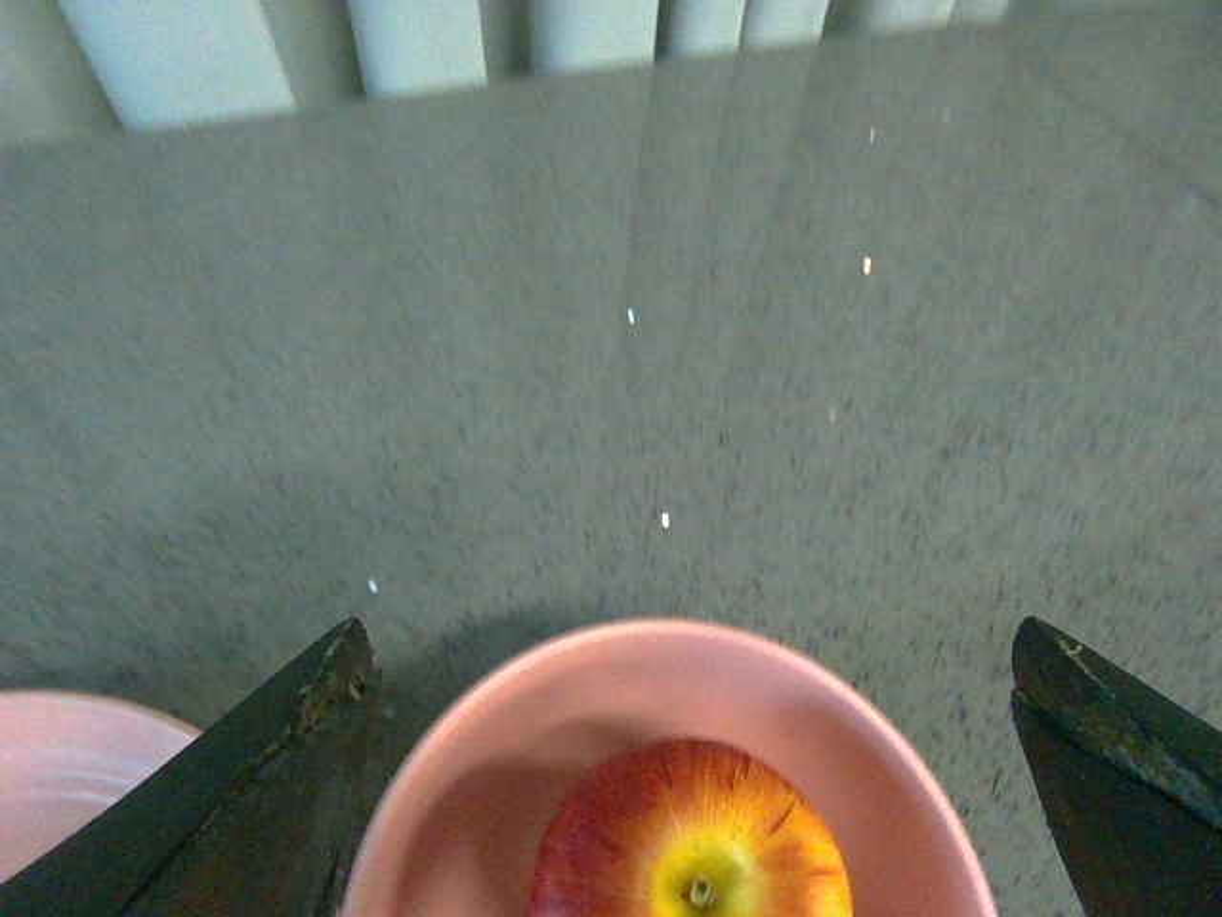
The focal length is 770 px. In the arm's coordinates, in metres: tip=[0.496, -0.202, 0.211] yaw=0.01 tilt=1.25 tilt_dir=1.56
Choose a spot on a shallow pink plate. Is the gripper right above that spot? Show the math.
Shallow pink plate: pixel (79, 753)
Where the gripper would land: (622, 805)
Offset right in the picture: about -0.136 m
Offset up in the picture: about 0.021 m
Picture right, in the arm's axes = (cos(yaw), sin(yaw)) = (cos(0.01), sin(0.01)) = (1.000, 0.010)
Picture up, in the arm's axes = (-sin(yaw), cos(yaw)) = (-0.010, 1.000)
Move = offset right * picture right + offset up * picture up = -0.136 * (1.000, 0.010) + 0.021 * (-0.010, 1.000) = (-0.136, 0.020) m
Goal = tip + move = (0.496, -0.202) + (-0.136, 0.020) = (0.360, -0.182) m
Length of the move = sqrt((-0.136)^2 + 0.020^2) = 0.137 m
Lined up (within 0.02 m)? 0.137 >= 0.02, so no
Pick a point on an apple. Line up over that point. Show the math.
Apple: pixel (680, 826)
Where the gripper would land: (622, 805)
Offset right in the picture: about 0.012 m
Offset up in the picture: about -0.003 m
Picture right, in the arm's axes = (cos(yaw), sin(yaw)) = (cos(0.01), sin(0.01)) = (1.000, 0.010)
Picture up, in the arm's axes = (-sin(yaw), cos(yaw)) = (-0.010, 1.000)
Move = offset right * picture right + offset up * picture up = 0.012 * (1.000, 0.010) + (-0.003) * (-0.010, 1.000) = (0.012, -0.003) m
Goal = tip + move = (0.496, -0.202) + (0.012, -0.003) = (0.508, -0.205) m
Length of the move = sqrt(0.012^2 + (-0.003)^2) = 0.012 m
Lined up to begin with (within 0.02 m)? 0.012 < 0.02, so yes
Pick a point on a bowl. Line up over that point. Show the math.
Bowl: pixel (503, 744)
Where the gripper would land: (622, 805)
Offset right in the picture: about -0.027 m
Offset up in the picture: about 0.019 m
Picture right, in the arm's axes = (cos(yaw), sin(yaw)) = (cos(0.01), sin(0.01)) = (1.000, 0.010)
Picture up, in the arm's axes = (-sin(yaw), cos(yaw)) = (-0.010, 1.000)
Move = offset right * picture right + offset up * picture up = -0.027 * (1.000, 0.010) + 0.019 * (-0.010, 1.000) = (-0.027, 0.019) m
Goal = tip + move = (0.496, -0.202) + (-0.027, 0.019) = (0.469, -0.183) m
Length of the move = sqrt((-0.027)^2 + 0.019^2) = 0.033 m
Lined up to begin with (within 0.02 m)? 0.033 >= 0.02, so no
